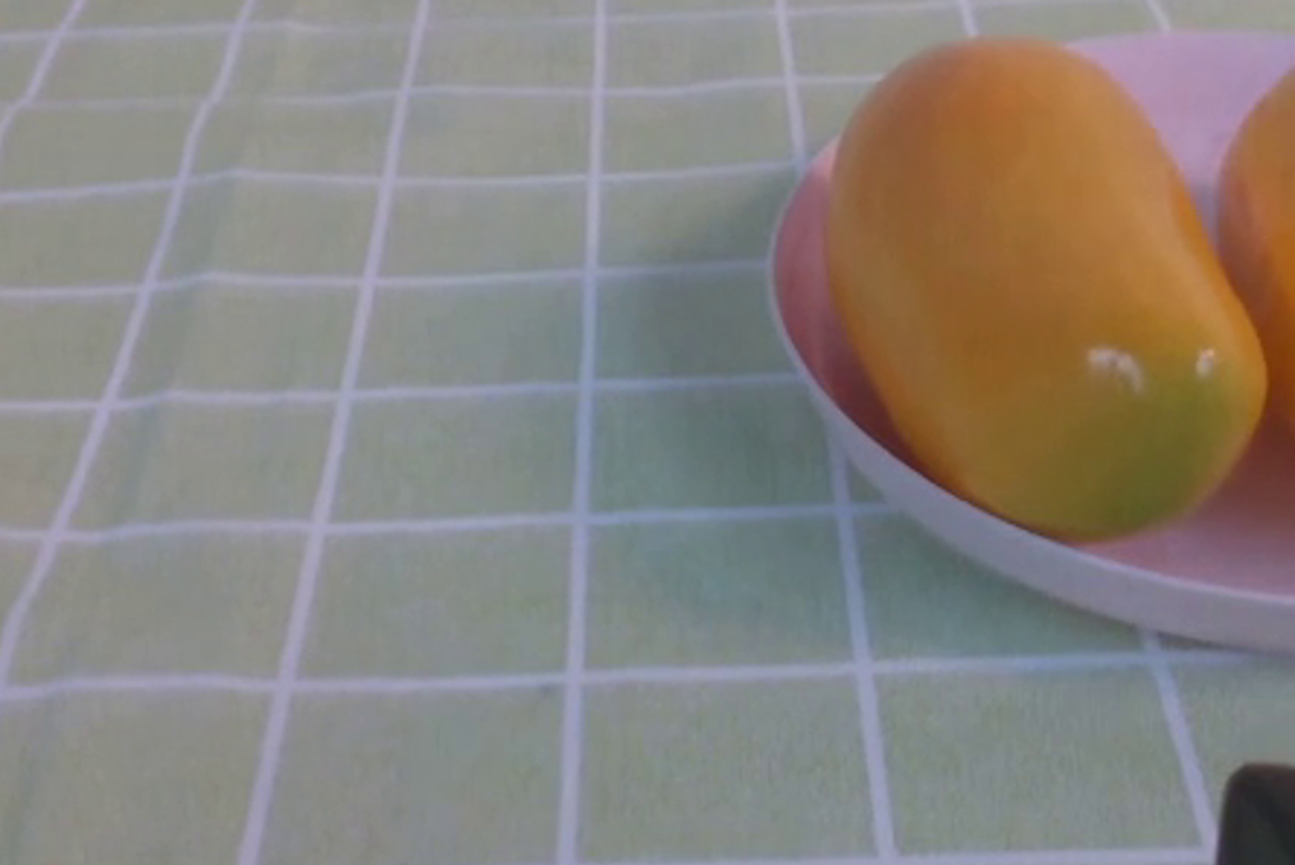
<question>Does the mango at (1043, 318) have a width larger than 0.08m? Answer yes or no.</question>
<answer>no</answer>
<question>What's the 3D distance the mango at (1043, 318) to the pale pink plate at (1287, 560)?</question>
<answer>about 0.068m</answer>
